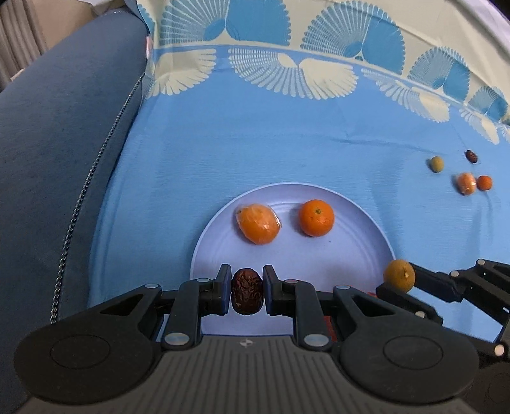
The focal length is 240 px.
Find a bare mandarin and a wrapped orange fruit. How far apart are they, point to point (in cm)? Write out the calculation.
Bare mandarin: pixel (316, 217), depth ≈ 22.2 cm
Wrapped orange fruit: pixel (259, 224), depth ≈ 21.5 cm
Difference in the image plane ≈ 5.6 cm
Depth difference = 22.2 - 21.5 = 0.7 cm
Total distance = √(difference in the image plane² + depth difference²) = √(5.6² + 0.7²) = 5.6 cm
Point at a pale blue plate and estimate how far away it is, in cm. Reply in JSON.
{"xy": [360, 252], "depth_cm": 22.6}
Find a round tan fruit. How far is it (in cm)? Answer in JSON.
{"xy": [399, 275], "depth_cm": 14.4}
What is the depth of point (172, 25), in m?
0.336
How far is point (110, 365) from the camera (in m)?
0.044
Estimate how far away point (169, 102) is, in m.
0.353
